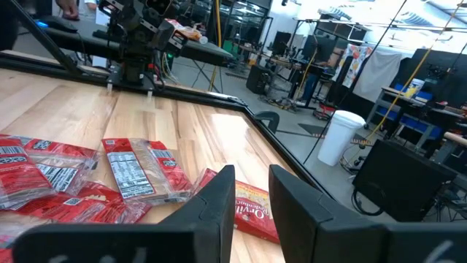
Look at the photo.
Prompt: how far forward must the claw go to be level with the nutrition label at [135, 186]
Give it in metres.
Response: To be level with the nutrition label at [135, 186], the gripper must still advance 0.180 m.

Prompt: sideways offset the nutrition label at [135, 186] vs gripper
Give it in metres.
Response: The left-right offset of the nutrition label at [135, 186] with respect to the end effector is 0.144 m to the left.

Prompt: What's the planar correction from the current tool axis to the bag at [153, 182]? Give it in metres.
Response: Aligning the claw with the bag at [153, 182] in the end effector's frame takes 0.127 m to the left and 0.134 m down.

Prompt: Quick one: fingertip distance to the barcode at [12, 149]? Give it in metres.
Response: The gap between the jaw tips and the barcode at [12, 149] is about 0.358 m.

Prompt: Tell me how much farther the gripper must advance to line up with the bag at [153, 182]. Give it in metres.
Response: The axial distance from the jaws to the bag at [153, 182] is 0.203 m.

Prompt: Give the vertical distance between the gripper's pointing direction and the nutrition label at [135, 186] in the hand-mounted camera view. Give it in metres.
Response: To line the gripper up with the nutrition label at [135, 186] in its own frame, it must move 0.126 m down.

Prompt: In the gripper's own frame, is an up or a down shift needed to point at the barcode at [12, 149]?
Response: In the gripper's own frame, pointing straight at the barcode at [12, 149] requires the gripper to move down.

